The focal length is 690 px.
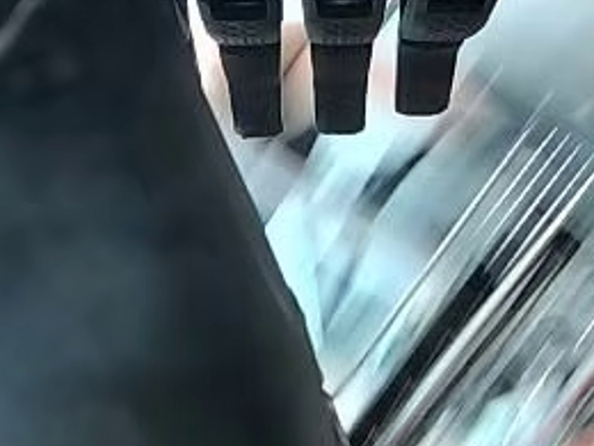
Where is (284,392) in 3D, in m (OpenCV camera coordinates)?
(-0.001, 0.017, 0.070)

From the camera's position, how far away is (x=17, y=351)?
0.061 m

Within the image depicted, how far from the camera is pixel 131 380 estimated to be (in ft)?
0.206

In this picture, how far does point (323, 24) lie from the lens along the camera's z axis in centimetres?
13.0

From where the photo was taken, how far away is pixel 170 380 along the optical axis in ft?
0.209

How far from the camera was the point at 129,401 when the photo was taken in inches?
2.50

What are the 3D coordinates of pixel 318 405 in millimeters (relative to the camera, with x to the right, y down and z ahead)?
(2, 20, 78)

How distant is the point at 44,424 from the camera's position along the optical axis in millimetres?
64

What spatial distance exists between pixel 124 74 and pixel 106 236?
0.014m

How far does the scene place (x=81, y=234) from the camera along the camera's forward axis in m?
0.057

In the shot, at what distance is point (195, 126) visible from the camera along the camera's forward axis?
0.060 m

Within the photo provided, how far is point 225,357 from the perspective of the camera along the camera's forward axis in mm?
65

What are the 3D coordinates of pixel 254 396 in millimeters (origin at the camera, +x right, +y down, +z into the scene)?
(-4, 17, 68)
